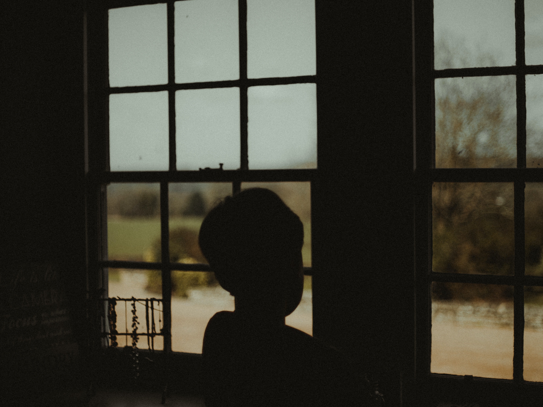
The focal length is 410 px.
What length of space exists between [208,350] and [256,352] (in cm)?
15

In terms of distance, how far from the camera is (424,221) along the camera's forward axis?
1.63 metres

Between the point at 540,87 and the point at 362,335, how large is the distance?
1156 mm

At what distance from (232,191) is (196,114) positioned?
40 centimetres

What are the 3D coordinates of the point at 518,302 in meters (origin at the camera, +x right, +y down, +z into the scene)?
(0.92, 0.37, 1.54)

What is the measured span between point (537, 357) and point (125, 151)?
1.97m

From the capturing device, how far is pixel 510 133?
1.56 metres

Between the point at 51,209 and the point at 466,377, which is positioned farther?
the point at 51,209

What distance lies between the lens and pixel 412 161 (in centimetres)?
158

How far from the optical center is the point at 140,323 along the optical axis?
1.96 metres

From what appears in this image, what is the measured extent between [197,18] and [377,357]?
5.50 ft

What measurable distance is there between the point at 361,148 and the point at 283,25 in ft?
2.16

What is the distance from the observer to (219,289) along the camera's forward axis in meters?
1.91

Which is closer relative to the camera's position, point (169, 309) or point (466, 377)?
point (466, 377)

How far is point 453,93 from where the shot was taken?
162cm

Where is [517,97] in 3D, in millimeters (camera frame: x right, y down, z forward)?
(923, -397, 1544)

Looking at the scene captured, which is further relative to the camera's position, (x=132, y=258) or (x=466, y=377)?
(x=132, y=258)

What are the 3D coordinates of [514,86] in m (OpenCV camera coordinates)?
(0.92, -0.44, 1.55)

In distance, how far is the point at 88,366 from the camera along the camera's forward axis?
1827 mm

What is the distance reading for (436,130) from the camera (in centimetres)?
165

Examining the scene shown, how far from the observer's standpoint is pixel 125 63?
2021mm
